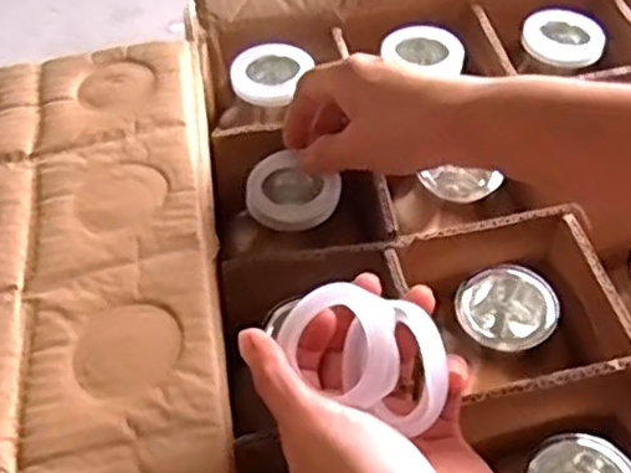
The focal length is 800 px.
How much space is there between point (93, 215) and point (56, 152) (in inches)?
2.41

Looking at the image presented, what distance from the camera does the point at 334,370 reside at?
34.5 centimetres

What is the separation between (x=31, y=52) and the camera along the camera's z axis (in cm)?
133.8

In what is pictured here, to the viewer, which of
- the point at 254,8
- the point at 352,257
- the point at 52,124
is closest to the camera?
the point at 352,257

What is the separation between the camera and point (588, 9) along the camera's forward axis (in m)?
0.576

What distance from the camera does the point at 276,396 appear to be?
11.98 inches

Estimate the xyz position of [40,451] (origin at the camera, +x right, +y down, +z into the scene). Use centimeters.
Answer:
(-11.9, 9.3, 34.8)

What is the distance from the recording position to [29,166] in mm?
465

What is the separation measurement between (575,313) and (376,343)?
18.2 cm

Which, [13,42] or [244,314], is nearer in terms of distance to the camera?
[244,314]

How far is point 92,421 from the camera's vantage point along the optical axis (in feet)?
1.160

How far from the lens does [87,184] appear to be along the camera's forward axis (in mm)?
453

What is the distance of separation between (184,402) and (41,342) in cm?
8.4

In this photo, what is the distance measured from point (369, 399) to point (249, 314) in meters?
0.120

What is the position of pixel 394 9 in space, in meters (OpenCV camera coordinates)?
(0.055, -0.158, 0.558)

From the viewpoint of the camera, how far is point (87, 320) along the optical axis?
0.390 metres

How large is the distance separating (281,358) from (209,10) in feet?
1.041

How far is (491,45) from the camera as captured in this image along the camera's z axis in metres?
0.540

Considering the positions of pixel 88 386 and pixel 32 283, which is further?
pixel 32 283

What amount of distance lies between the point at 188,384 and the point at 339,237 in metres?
0.165

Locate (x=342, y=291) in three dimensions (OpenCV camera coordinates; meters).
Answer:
(0.011, 0.022, 0.318)

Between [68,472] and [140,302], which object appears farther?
[140,302]

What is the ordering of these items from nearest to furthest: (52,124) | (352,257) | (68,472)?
(68,472)
(352,257)
(52,124)
